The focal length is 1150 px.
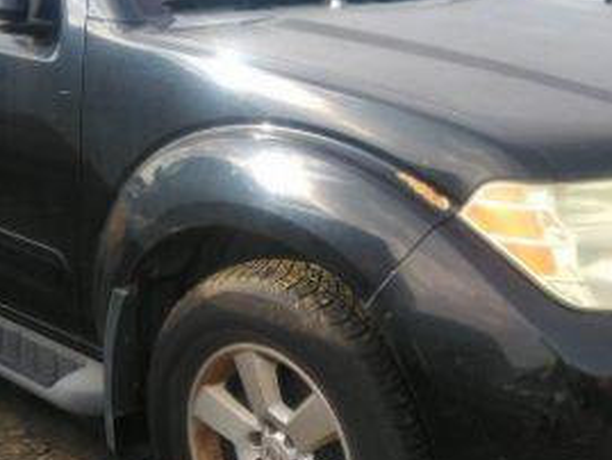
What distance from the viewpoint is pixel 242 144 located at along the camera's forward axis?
2.42 meters

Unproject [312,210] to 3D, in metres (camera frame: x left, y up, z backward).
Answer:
(-0.01, 0.04, -2.25)

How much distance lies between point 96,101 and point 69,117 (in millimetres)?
112

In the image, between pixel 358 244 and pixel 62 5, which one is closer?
pixel 358 244

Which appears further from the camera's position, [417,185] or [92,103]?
[92,103]

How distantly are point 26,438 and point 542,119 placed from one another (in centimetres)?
201

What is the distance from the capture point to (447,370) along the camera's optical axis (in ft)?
6.78

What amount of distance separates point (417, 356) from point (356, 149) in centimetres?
43

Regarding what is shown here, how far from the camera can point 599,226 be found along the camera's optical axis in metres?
2.10

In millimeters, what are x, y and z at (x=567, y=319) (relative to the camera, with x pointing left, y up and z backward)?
(-461, -159, -2022)

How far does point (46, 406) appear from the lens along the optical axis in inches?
146

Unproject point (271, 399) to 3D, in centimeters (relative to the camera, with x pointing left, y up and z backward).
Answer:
(7, -36, -242)

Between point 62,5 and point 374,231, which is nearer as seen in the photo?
point 374,231

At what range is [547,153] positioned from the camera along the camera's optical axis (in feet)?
6.92

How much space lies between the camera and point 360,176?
2.22m

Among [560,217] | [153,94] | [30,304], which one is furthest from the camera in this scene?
[30,304]

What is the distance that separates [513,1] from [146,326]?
1.47 m

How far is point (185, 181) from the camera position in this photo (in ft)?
8.22

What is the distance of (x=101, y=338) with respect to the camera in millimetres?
2916

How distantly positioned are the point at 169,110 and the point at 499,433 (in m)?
1.06

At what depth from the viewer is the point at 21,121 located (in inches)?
116

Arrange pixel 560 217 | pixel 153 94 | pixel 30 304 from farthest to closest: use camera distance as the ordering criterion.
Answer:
pixel 30 304 > pixel 153 94 > pixel 560 217

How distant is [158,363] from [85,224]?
1.44 ft
